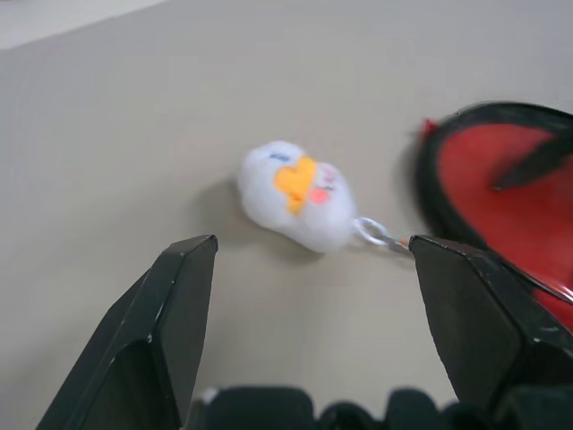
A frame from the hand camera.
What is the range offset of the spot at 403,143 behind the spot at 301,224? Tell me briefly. Measured from the camera, the spot at 403,143 sits behind the spot at 301,224 by 70 mm.
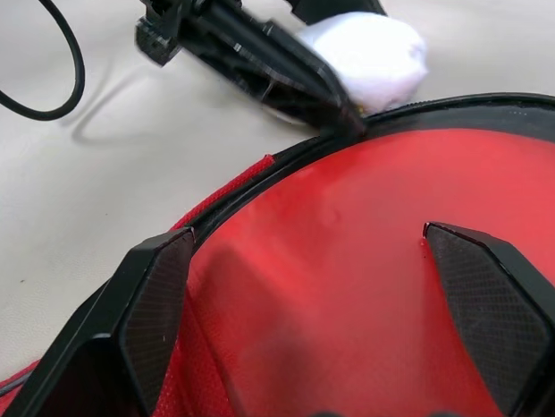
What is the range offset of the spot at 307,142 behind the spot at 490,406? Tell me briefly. Measured from the camera, the spot at 307,142 sits behind the spot at 490,406 by 59 mm.
